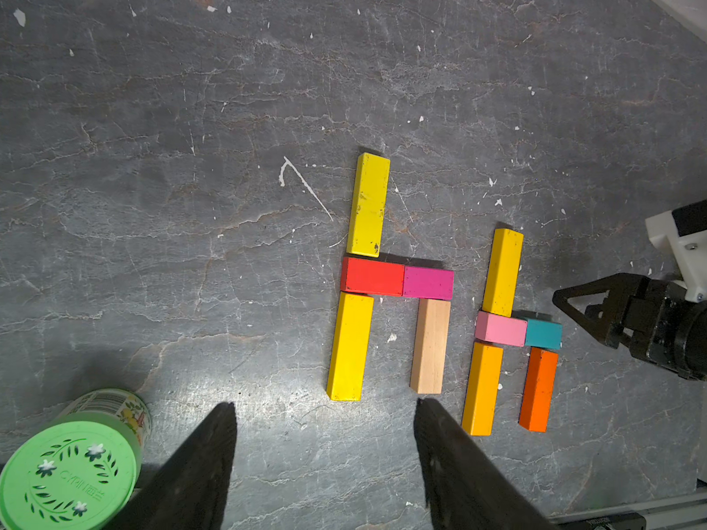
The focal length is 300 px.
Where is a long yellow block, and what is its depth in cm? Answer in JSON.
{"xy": [355, 304], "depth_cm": 27.2}
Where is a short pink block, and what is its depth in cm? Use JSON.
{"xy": [499, 330], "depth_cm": 32.7}
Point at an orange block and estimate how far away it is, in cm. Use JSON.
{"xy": [544, 359], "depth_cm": 35.1}
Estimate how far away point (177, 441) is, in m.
0.24
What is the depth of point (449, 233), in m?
0.32
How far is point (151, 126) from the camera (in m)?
0.23
